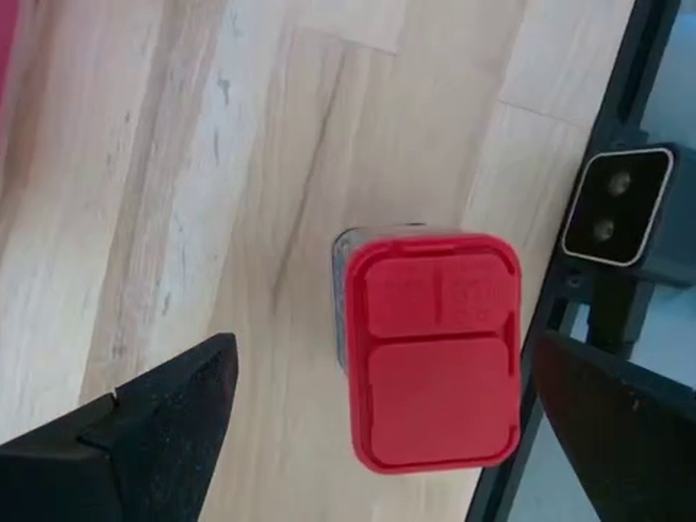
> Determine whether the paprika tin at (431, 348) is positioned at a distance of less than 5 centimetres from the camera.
no
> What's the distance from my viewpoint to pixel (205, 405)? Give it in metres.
0.086 metres
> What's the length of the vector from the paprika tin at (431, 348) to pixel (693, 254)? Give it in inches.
4.1 inches
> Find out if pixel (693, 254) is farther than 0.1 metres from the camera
yes
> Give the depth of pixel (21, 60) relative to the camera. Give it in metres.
0.182 metres
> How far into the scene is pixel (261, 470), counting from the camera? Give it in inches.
8.3 inches
